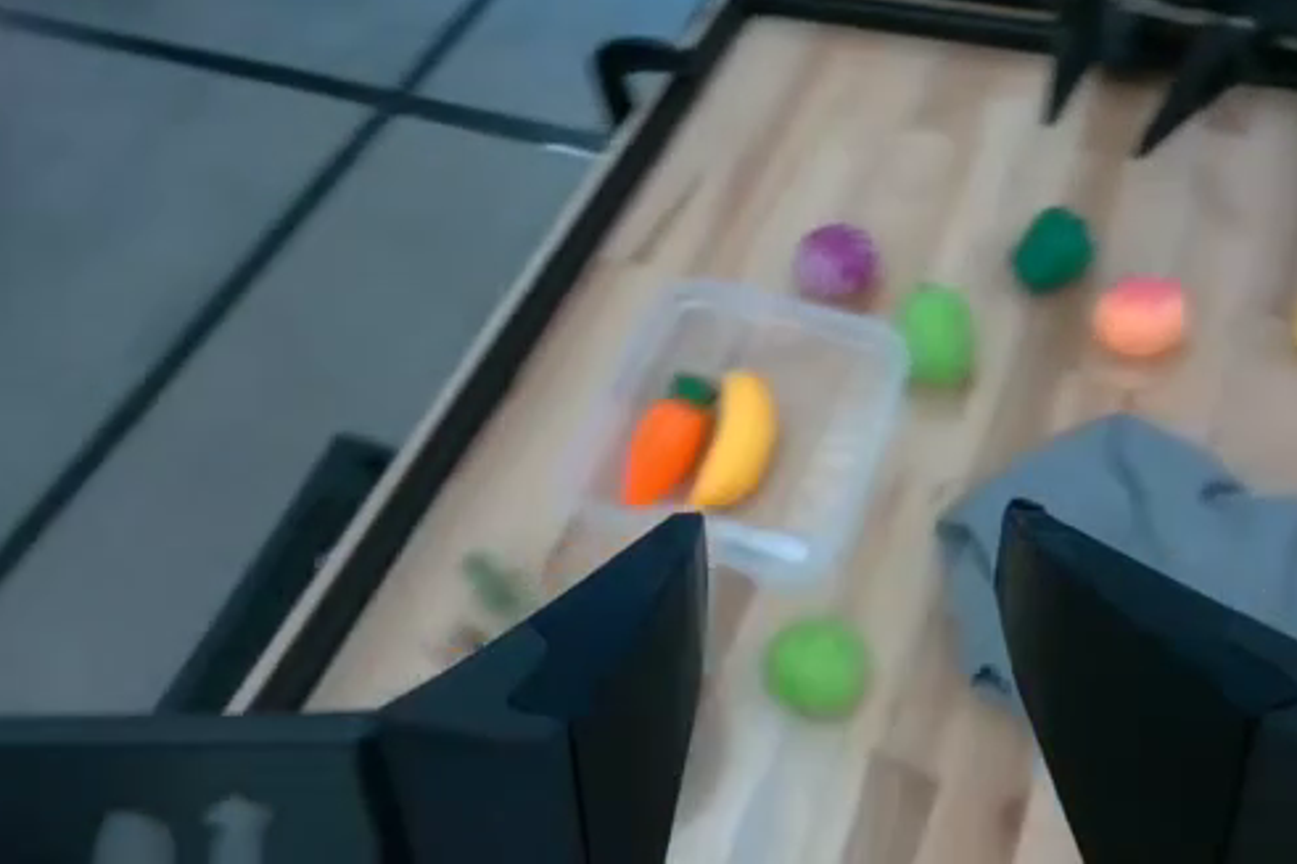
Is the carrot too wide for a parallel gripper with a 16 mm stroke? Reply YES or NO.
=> YES
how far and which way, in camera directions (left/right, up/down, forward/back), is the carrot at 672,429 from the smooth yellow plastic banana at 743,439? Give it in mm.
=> 43 mm left, 6 mm up and 3 mm forward
